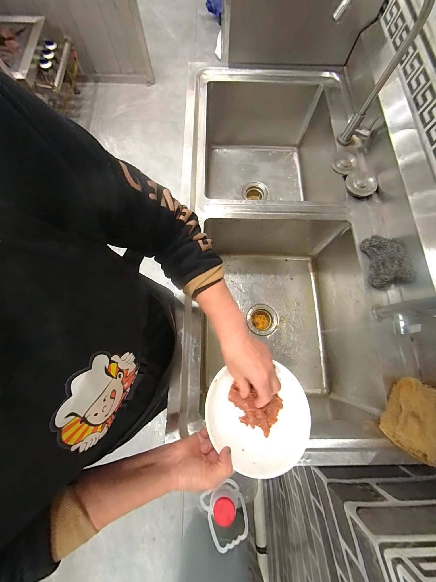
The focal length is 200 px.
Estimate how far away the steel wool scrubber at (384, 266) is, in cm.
51.3
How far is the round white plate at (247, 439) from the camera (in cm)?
35.1
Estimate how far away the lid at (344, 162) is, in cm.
60.9
